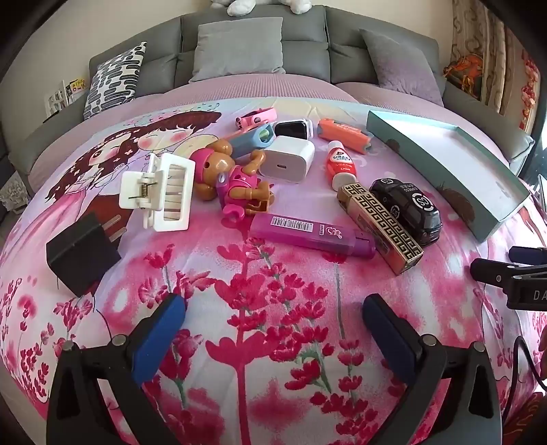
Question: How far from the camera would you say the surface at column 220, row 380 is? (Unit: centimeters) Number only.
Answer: 7.8

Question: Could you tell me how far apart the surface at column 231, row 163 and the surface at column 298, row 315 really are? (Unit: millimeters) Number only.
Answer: 118

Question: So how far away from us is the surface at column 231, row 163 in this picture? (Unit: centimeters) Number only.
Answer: 15.3

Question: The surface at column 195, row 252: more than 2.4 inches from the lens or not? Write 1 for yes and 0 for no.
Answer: 1

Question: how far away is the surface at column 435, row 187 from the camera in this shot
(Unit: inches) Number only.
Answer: 6.8

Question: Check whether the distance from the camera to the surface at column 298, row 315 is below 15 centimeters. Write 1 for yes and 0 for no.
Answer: 1

